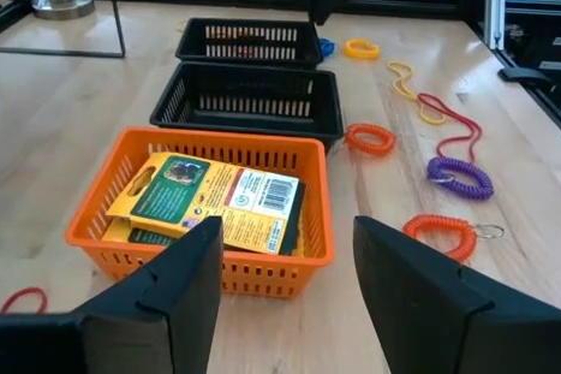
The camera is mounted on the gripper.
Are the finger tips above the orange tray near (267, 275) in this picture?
yes

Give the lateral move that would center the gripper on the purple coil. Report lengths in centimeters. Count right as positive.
16.3

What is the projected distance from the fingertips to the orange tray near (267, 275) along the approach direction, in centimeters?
9.5

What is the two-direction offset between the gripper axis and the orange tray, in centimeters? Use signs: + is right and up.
(-0.1, -8.5)

